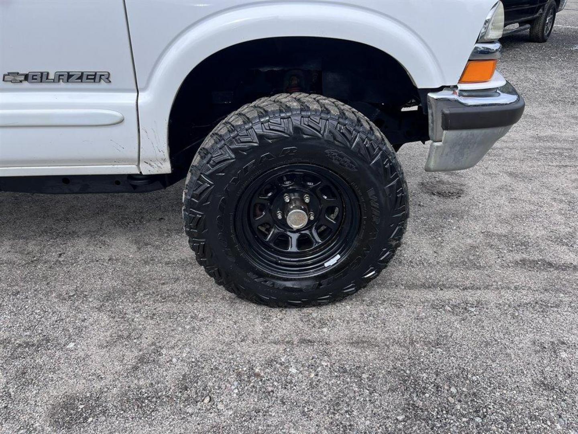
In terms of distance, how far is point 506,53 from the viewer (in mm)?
8023

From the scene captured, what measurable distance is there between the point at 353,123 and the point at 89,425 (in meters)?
1.72

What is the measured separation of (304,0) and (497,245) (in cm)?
198

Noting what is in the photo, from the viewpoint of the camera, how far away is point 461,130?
7.68 feet

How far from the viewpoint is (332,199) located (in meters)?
2.49

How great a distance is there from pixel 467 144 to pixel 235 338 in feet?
4.88

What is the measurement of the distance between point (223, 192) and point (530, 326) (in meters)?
1.69

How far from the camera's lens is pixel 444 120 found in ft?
7.60

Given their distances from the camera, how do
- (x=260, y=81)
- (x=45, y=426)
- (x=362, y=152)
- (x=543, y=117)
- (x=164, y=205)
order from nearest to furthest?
(x=45, y=426) → (x=362, y=152) → (x=260, y=81) → (x=164, y=205) → (x=543, y=117)

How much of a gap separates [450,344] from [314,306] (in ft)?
2.31

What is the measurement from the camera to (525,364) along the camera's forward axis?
225cm

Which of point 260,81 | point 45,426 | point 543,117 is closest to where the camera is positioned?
point 45,426

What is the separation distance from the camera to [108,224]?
3355 millimetres

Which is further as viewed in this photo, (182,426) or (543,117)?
(543,117)

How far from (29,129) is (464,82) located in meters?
2.06

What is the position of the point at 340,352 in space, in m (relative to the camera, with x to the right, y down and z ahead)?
(0.24, 0.64, 2.31)

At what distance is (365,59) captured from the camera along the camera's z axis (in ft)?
8.71

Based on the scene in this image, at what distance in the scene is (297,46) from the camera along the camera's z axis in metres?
2.53

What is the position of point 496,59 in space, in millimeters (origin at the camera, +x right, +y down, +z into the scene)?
(996, -755, 2346)

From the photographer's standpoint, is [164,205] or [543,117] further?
[543,117]

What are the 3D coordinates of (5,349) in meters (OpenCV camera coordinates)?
(-1.34, 0.62, 2.31)

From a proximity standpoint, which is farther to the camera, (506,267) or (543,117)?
(543,117)

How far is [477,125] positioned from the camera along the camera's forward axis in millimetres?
2350
